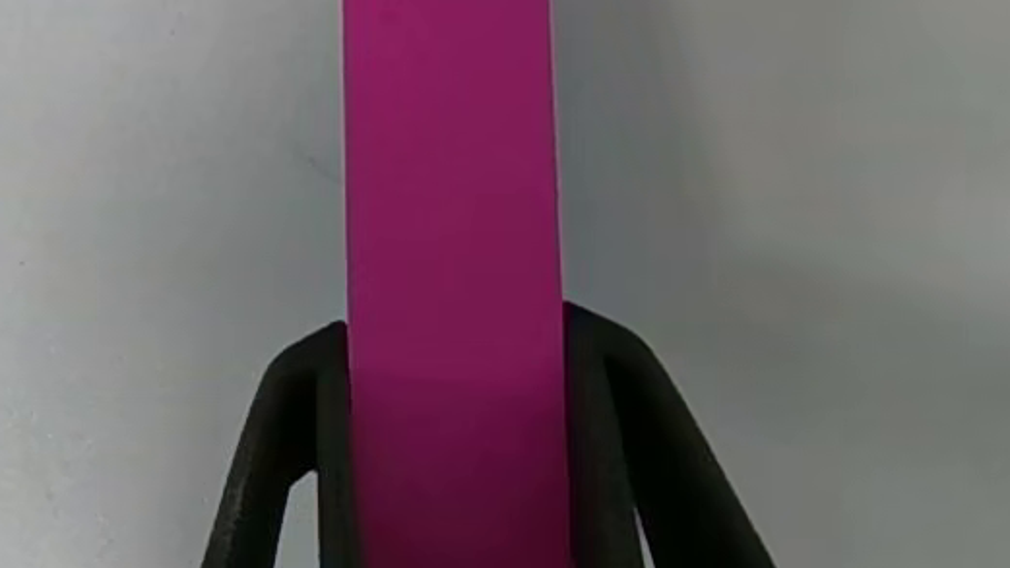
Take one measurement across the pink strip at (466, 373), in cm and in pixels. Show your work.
Physical size ≈ 2.0 cm
Edges: (349, 380), (564, 369)
Apparent size = √((564 − 349)² + (380 − 369)²) = 215 px
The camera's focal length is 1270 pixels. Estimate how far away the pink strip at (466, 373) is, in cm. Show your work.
Depth = focal length × physical size / apparent size = 1270 × 2.0 / 215 = 11.8 cm
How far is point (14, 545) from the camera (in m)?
0.15
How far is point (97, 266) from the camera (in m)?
0.14
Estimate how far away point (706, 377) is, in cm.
13.4
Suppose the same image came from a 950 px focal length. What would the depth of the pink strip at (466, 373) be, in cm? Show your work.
Depth = focal length × physical size / apparent size = 950 × 2.0 / 215 = 8.8 cm
